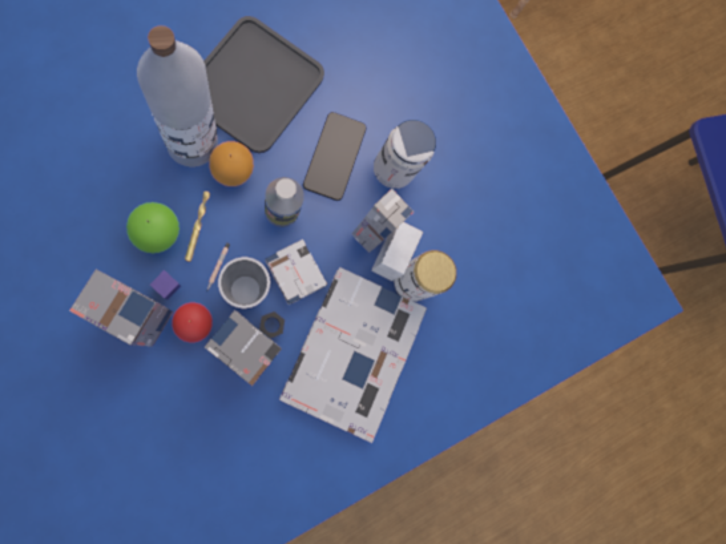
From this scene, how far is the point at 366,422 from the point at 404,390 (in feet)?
0.290

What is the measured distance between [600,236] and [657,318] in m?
0.173

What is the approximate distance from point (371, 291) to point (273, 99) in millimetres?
381

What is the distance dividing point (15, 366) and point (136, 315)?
0.275 metres

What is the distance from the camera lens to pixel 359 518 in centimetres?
175.0

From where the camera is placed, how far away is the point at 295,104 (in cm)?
93.4

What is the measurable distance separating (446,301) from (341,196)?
0.833 ft

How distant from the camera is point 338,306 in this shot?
0.873 m

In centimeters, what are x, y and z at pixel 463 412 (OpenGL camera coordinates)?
(16.4, -23.2, -91.3)

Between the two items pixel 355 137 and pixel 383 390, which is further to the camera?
pixel 355 137

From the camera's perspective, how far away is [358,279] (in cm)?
88.6

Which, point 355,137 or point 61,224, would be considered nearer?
point 61,224

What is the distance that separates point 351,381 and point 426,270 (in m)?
0.214

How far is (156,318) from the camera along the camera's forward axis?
743 millimetres

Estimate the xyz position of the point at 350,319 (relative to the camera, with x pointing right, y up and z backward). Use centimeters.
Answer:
(-2.2, -7.7, -87.4)

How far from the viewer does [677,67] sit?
7.393ft

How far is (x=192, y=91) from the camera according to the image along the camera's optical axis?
0.659 meters

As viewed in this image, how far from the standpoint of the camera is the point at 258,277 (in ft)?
2.756

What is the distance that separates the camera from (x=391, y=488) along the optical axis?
5.853 feet

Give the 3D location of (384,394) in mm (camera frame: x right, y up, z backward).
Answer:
(33, -195, -867)
